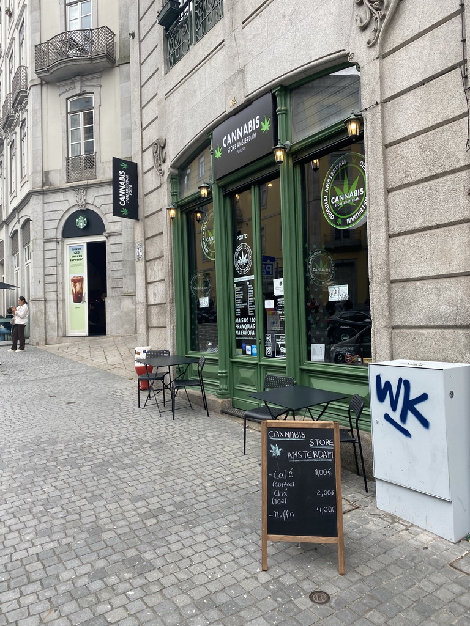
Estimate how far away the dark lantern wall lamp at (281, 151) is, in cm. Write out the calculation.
Edge pixels: (287, 141), (276, 163)
Real size: about 33.8 cm
Apparent size = sqrt((287 - 276)^2 + (163 - 141)^2) = 25 px
Focal length: about 440 px
Depth = focal length * real size / apparent size = 440 * 33.8 / 25 = 594.9 cm
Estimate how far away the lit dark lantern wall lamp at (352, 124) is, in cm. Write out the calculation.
Edge pixels: (353, 110), (349, 136)
Real size: about 28.9 cm
Apparent size = sqrt((353 - 349)^2 + (136 - 110)^2) = 26 px
Depth = focal length * real size / apparent size = 440 * 28.9 / 26 = 489.1 cm
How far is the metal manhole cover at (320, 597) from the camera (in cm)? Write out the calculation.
Edge pixels: (308, 595), (330, 599)
Real size: about 13.6 cm
Apparent size = sqrt((330 - 308)^2 + (599 - 595)^2) = 22 px
Depth = focal length * real size / apparent size = 440 * 13.6 / 22 = 272.0 cm
